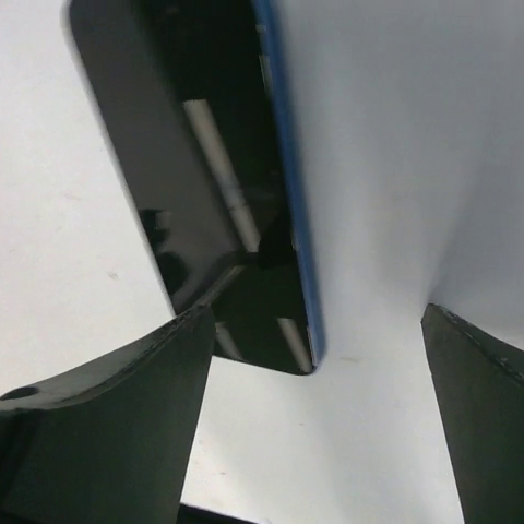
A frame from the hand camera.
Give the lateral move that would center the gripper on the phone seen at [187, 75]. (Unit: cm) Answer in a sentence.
Measured sideways from the fingers, the position of the phone is 4.0 cm to the left.
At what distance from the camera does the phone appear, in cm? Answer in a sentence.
From the viewpoint of this photo, the phone is 13.1 cm away.
